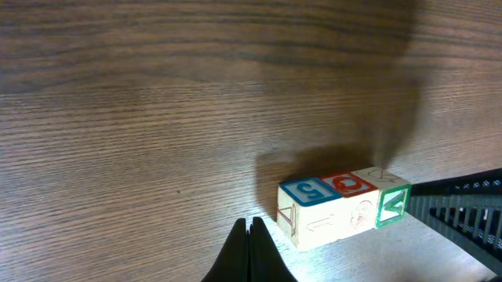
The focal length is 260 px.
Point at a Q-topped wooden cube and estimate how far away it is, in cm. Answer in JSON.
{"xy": [333, 206], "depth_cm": 14.9}
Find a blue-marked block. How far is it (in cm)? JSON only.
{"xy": [311, 192], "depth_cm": 15.8}
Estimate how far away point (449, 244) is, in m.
0.291
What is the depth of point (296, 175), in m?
0.171
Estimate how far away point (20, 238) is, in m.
0.117
